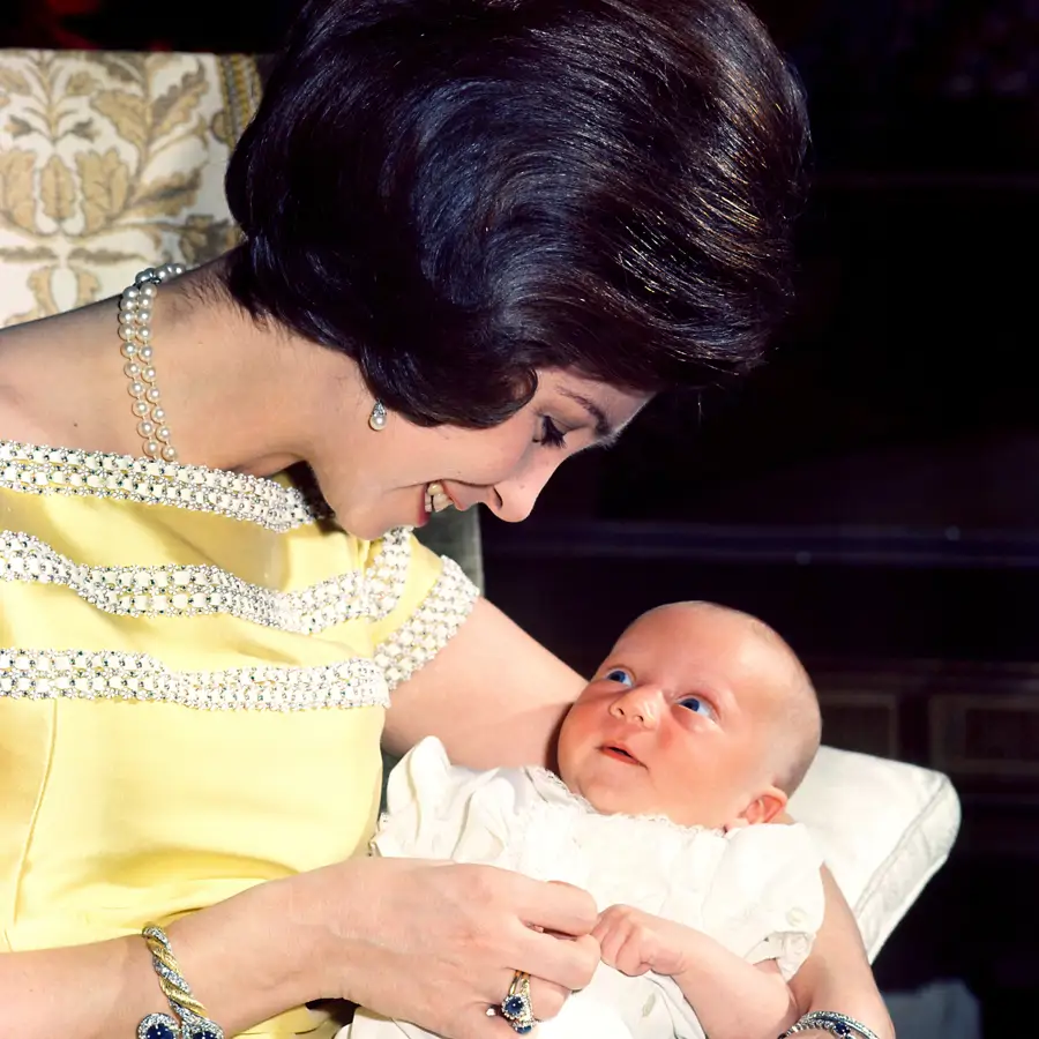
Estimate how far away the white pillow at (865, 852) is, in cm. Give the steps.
Opposite edges: (822, 746), (871, 961)
True size ≈ 11.5 cm
Apparent size = sqrt((871 - 822)^2 + (961 - 746)^2) = 221 px
Focal length ≈ 3150 px
Distance = focal length * true size / apparent size = 3150 * 11.5 / 221 = 163.9 cm
